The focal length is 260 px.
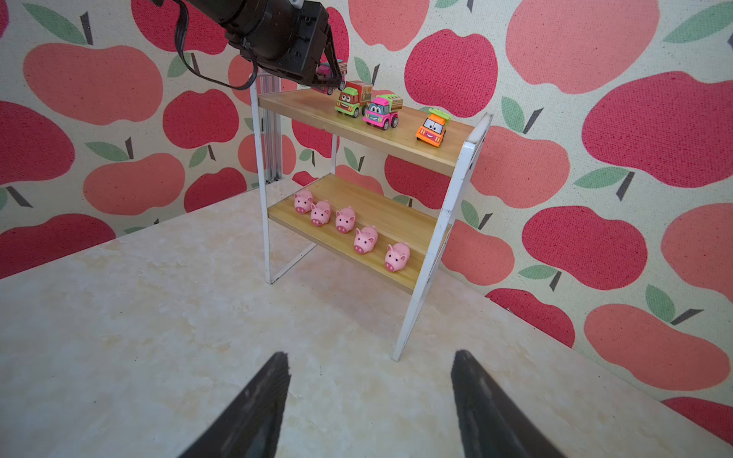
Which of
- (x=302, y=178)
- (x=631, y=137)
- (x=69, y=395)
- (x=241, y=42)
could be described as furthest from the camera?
(x=302, y=178)

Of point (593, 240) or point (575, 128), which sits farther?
point (593, 240)

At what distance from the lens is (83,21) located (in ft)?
1.423

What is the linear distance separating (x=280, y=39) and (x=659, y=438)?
76.1cm

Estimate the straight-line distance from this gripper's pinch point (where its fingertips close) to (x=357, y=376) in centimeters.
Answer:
37.0

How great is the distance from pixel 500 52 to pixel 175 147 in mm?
738

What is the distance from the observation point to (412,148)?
0.283 meters

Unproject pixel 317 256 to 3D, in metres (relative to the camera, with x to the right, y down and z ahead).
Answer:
(-0.124, 0.086, 0.607)

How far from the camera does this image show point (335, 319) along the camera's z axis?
485 mm

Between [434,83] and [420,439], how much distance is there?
1.895 ft

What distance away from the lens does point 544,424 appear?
0.402 m

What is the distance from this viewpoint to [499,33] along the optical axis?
44.2 cm

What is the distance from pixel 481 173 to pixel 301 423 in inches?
20.27

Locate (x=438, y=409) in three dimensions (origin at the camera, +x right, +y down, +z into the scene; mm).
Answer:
(105, 276, 393)

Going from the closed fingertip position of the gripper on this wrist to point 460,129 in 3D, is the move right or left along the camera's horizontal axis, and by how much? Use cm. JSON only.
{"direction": "right", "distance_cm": 13.6}

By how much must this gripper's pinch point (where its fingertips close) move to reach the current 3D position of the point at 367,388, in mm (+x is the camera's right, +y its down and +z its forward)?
(-4, 200, 306)

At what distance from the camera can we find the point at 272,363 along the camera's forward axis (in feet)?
0.271

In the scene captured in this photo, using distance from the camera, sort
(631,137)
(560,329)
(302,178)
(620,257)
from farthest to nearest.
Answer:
(302,178), (560,329), (620,257), (631,137)

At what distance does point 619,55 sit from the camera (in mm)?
373

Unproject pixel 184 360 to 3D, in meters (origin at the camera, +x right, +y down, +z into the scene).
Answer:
(-0.283, 0.203, 0.389)

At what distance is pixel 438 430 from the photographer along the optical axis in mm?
372

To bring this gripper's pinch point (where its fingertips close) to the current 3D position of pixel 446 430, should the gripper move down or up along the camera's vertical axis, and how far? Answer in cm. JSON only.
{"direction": "down", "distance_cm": 24.1}

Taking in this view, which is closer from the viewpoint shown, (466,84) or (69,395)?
(69,395)

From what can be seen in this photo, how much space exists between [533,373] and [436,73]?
0.564 metres

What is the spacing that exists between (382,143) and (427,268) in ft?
0.506

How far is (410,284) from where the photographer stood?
362 millimetres
